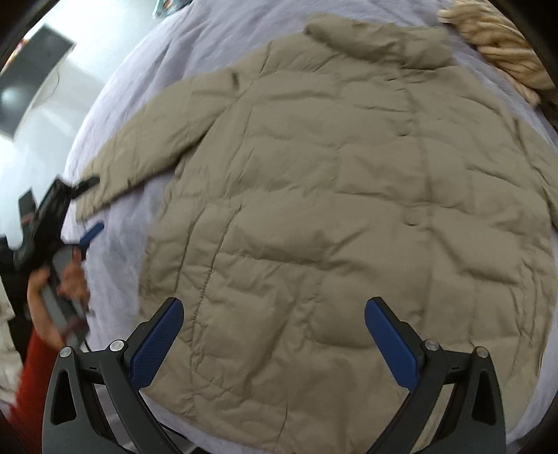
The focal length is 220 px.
1. Checking: how far is the spot at (333, 262) from my camera right now in inches?
6.2 inches
2. please estimate depth for the spot at (449, 265)
Give it in inches.
5.2 inches
3. What depth does the camera see the spot at (435, 260) at in inches?
5.3 inches
4. Which is closer to the camera if you compare the spot at (124, 93) and the spot at (96, 285)?
the spot at (96, 285)
